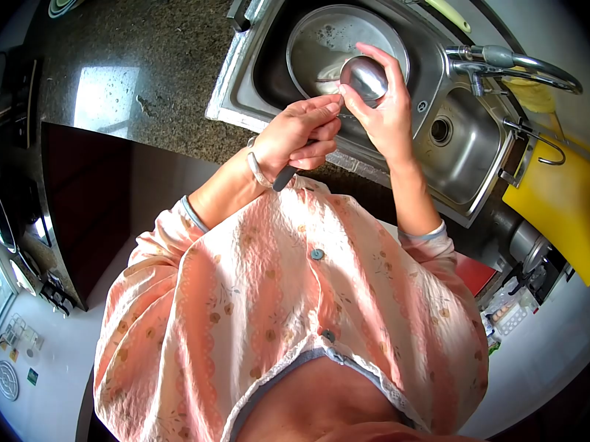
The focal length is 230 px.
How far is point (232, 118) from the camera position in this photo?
405 millimetres

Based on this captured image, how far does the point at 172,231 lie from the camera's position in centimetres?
25.5

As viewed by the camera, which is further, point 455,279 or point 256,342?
point 455,279

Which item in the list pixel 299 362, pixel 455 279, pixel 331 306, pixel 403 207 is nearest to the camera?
pixel 299 362

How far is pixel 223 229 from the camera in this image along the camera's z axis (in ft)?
0.792

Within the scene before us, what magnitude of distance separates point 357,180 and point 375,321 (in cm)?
38.3

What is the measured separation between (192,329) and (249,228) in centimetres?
12.6

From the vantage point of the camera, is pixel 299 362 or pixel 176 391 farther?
pixel 299 362

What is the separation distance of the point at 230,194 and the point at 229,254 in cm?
7.7

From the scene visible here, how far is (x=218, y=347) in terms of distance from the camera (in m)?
0.145

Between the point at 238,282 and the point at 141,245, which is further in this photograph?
the point at 141,245

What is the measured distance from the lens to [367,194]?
0.527 meters

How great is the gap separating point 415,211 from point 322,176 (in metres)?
0.243

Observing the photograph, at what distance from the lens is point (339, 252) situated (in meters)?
0.230

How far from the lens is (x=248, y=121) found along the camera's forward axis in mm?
415

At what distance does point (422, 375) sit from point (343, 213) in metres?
0.224

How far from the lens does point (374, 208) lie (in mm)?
553

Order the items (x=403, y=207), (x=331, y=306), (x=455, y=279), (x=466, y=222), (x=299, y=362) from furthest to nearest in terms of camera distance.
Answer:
1. (x=466, y=222)
2. (x=403, y=207)
3. (x=455, y=279)
4. (x=331, y=306)
5. (x=299, y=362)

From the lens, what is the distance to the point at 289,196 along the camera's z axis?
0.280 metres

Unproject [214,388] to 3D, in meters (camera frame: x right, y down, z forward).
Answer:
(-0.057, 0.119, 0.120)

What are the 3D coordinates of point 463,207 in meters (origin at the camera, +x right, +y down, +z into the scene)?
(0.534, -0.045, 0.570)

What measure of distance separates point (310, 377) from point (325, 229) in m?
0.156

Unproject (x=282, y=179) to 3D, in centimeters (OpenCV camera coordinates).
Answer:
(-1.4, -4.8, 26.1)
